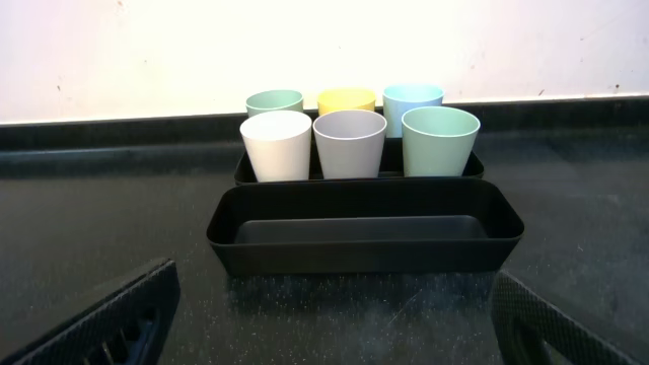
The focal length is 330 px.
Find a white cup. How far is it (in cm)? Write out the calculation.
Location: (271, 126)
Edges: (245, 147), (309, 144)
Span in pixels = √((309 − 245)² + (147 − 144)²) = 64 px
Physical span ≈ 6.6 cm
Depth = focal length × physical span ÷ span in pixels = 330 × 6.6 ÷ 64 = 34.0 cm
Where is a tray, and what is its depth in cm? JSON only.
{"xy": [407, 224], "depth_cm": 33.2}
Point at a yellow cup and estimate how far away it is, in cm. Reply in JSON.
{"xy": [350, 97], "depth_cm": 41.7}
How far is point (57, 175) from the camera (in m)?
0.471
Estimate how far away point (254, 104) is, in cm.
42.0
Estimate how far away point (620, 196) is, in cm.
34.6
